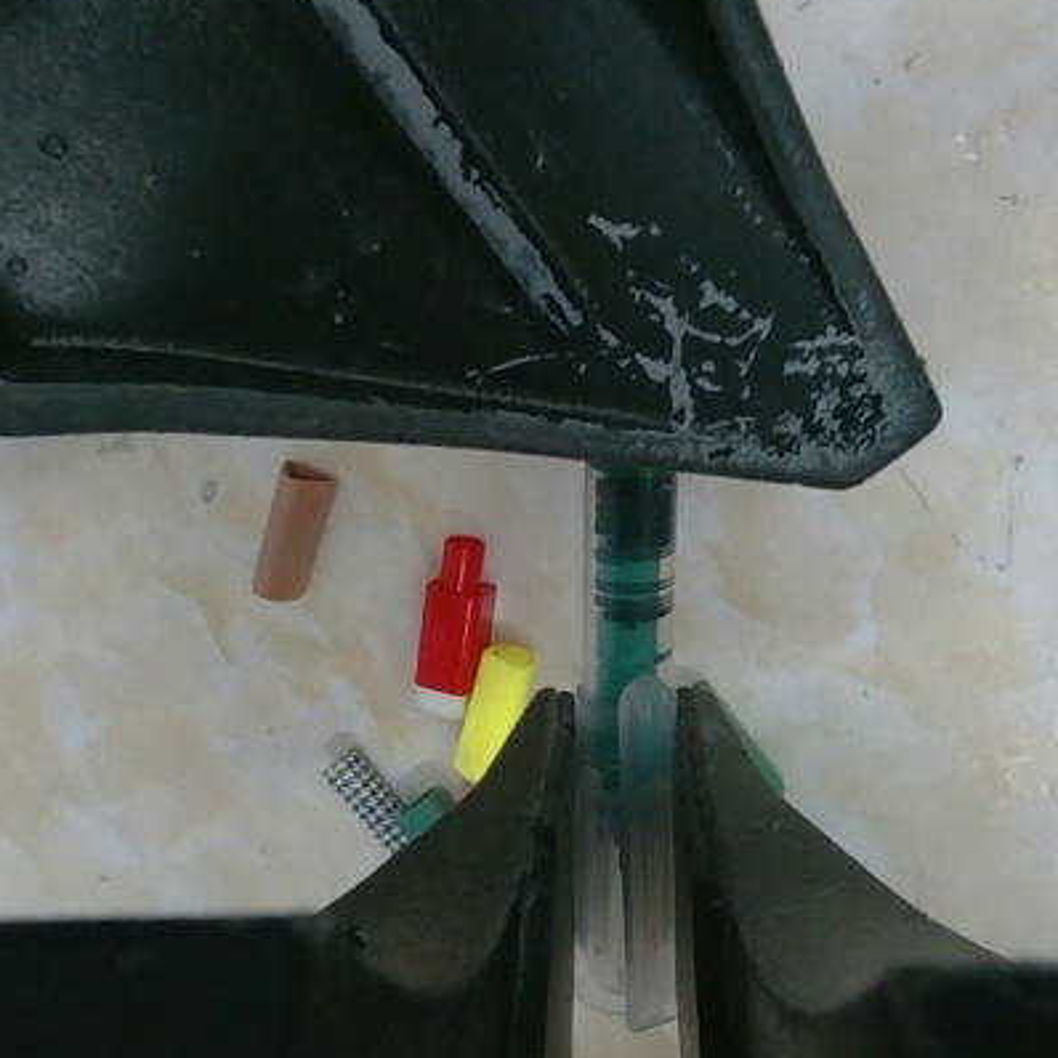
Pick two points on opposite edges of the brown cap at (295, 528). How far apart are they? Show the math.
Actual span ≈ 3.2 cm
Edge pixels: (275, 598), (313, 466)
Span in the image = √((313 - 275)² + (598 - 466)²) = 137 px
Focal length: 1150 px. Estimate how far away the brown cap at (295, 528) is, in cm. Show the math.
Distance from the camera = focal length × actual span / span in the image = 1150 × 3.2 / 137 = 26.9 cm
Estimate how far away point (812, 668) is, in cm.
24.2
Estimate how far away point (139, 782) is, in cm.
29.3
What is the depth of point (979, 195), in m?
0.21
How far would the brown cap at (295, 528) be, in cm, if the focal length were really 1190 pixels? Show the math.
Distance from the camera = focal length × actual span / span in the image = 1190 × 3.2 / 137 = 27.8 cm
